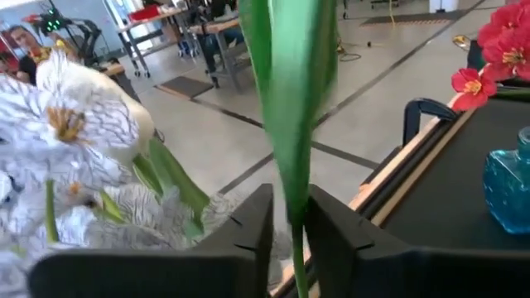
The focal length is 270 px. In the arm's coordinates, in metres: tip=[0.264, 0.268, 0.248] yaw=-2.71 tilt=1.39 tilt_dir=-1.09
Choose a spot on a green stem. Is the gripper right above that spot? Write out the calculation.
Green stem: pixel (289, 124)
Where the gripper would land: (291, 198)
Gap right in the picture ≈ 0.007 m
Gap up in the picture ≈ -0.008 m (as if seen from straight overhead; perspective puts the point's pixel above the landing spot)
Picture right, in the arm's axes = (cos(yaw), sin(yaw)) = (cos(-2.71), sin(-2.71)) = (-0.908, -0.418)
Picture up, in the arm's axes = (-sin(yaw), cos(yaw)) = (0.418, -0.908)
Move = gap right × picture right + gap up × picture up = 0.007 × (-0.908, -0.418) + (-0.008) × (0.418, -0.908) = (-0.010, 0.004) m
Goal = tip + move = (0.264, 0.268) + (-0.010, 0.004) = (0.254, 0.272) m
Distance to move = √((-0.010)² + 0.004²) = 0.011 m
Lined up (within 0.02 m)? 0.011 < 0.02, so yes
